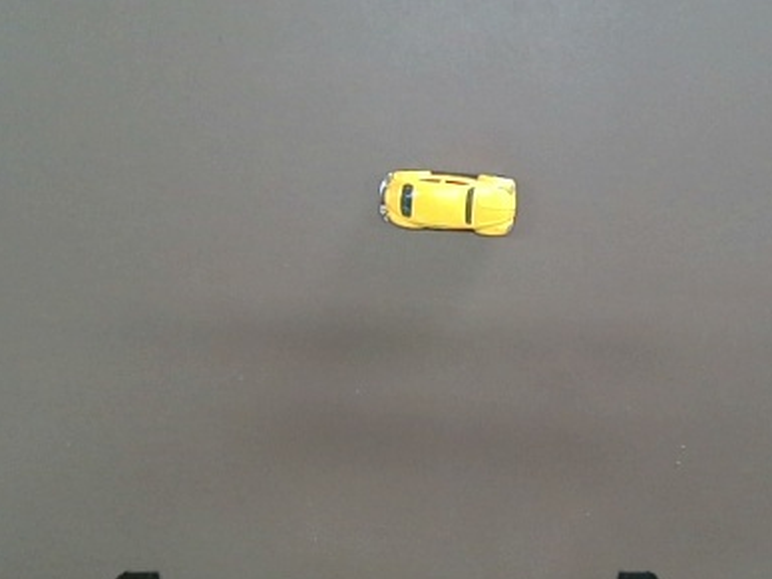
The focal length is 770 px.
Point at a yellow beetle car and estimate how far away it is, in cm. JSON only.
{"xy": [418, 199], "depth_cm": 60.7}
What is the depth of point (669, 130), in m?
0.62
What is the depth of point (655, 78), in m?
0.61
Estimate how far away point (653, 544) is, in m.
0.70
